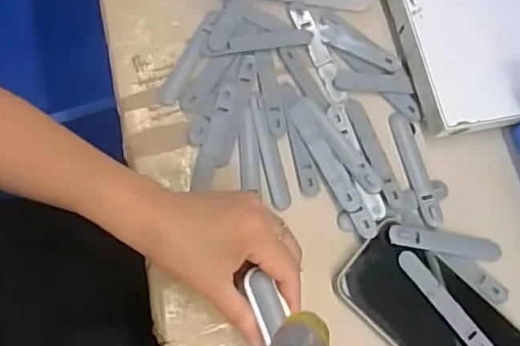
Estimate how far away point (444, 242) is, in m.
0.41
